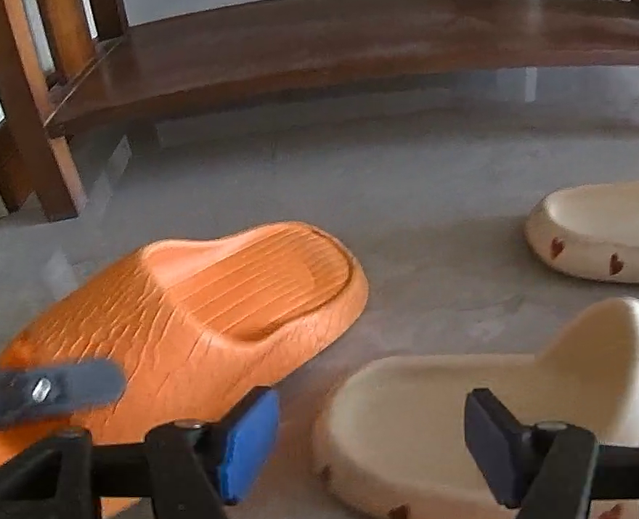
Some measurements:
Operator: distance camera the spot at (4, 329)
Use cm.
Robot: Approximately 38.3 cm.
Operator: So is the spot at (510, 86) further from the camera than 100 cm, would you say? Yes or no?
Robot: no
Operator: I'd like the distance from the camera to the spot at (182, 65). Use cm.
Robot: That's 51.2 cm.
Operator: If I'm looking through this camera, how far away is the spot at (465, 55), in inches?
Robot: Depth: 18.0 in.
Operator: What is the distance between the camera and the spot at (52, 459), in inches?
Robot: Roughly 3.1 in from the viewpoint.
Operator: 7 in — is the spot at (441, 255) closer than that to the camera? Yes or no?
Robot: no
